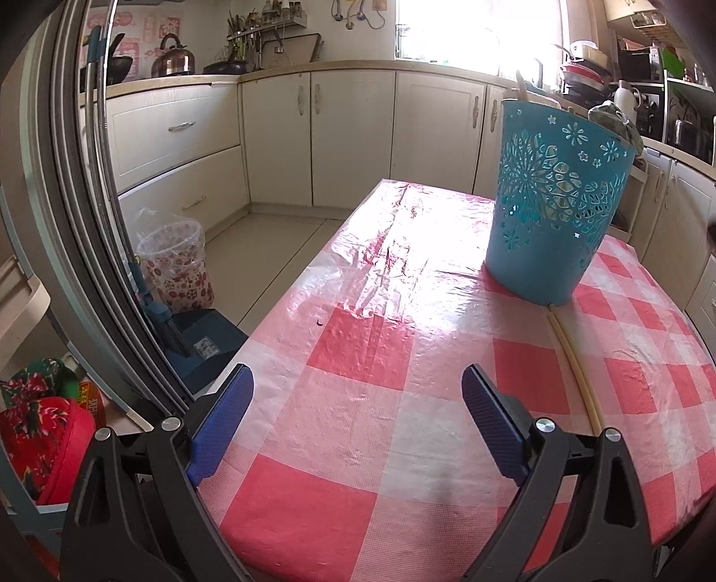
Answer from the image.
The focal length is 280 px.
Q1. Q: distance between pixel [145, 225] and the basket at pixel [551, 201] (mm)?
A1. Around 967 mm

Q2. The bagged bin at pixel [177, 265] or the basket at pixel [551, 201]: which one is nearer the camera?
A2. The basket

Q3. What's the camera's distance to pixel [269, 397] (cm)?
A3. Around 12.7 cm

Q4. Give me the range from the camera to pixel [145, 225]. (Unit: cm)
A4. Around 66.7 cm

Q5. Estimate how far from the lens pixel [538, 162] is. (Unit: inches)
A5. Around 5.9 in

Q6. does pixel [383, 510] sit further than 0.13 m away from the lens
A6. No

